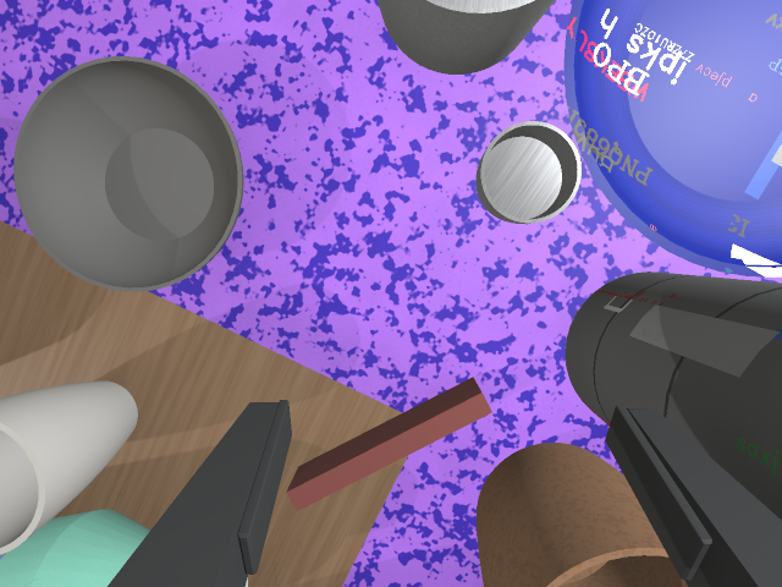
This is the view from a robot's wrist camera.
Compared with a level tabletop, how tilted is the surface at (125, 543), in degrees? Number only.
89

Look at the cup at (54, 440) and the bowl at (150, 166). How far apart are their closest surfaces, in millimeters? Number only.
40

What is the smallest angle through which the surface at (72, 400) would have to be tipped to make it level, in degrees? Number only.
83

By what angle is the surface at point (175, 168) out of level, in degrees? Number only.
0

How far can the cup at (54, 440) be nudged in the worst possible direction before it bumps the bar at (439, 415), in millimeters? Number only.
68

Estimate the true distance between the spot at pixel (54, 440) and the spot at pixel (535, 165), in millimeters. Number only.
196

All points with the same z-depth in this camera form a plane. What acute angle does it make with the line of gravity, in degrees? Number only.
84

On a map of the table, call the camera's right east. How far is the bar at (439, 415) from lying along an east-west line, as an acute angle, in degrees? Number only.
28

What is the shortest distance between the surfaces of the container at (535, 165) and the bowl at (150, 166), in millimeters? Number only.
87

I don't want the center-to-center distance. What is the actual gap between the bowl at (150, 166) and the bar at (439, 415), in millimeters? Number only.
91

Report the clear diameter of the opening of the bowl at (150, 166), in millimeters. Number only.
81

